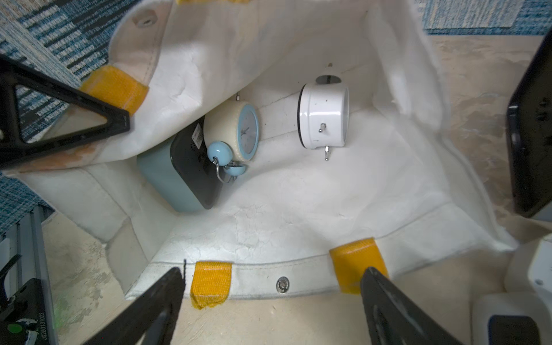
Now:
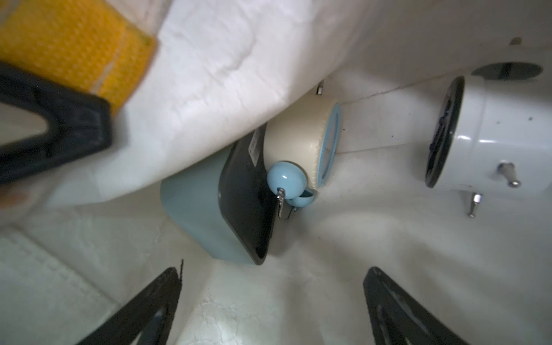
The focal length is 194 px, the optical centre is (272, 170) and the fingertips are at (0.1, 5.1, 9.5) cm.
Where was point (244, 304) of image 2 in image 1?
[197, 231]
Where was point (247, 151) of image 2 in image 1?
[191, 138]
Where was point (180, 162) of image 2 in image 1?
[158, 137]
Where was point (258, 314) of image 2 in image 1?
[205, 233]
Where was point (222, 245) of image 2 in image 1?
[181, 197]
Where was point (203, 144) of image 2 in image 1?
[168, 126]
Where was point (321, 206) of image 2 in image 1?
[250, 173]
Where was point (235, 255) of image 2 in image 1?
[190, 205]
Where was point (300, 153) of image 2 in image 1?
[226, 135]
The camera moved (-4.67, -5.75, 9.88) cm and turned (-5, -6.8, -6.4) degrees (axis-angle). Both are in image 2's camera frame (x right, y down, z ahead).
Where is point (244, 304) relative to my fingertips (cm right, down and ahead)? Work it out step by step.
Same point in image 1: (197, 231)
Lens distortion: small
With the camera's turn undone = (197, 231) rotated by (5, 6.8, 6.4) degrees = (219, 204)
Disparity in y = 204 - 304 = -100 px
Pixels from centre = 204 - 170 = 34 px
Depth = (focal length * move down - pixels from centre * move ahead) / disparity = (194 * (-5.75) - 34 * 9.88) / (-100) = (-1115.5 - 335.92) / (-100) = -1451.42 / (-100) = 14.5 cm
Right of the camera ~ -2.1 cm
Down from the camera ~ 9.3 cm
From the fingertips = (right, down, depth) - fingertips = (-2.1, 9.3, 14.5) - (0.1, 5.1, 9.5) = (-2.2, 4.2, 5.0) cm
Between the fingers? no
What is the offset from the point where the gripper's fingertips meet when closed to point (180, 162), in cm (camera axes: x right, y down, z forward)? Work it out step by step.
Same point in image 1: (158, 137)
Lens distortion: small, but non-square pixels can throw off triangulation
Depth by eye ~ 8.6 cm
Right of the camera = (x - centre x) * depth / focal length = (180 - 272) * 8.6 / 194 = -4.1 cm
Down from the camera = (y - centre y) * depth / focal length = (162 - 170) * 8.6 / 194 = -0.4 cm
From the fingertips = (right, down, depth) - fingertips = (-4.1, -0.4, 8.6) - (0.1, 5.1, 9.5) = (-4.2, -5.5, -0.9) cm
Between the fingers? no
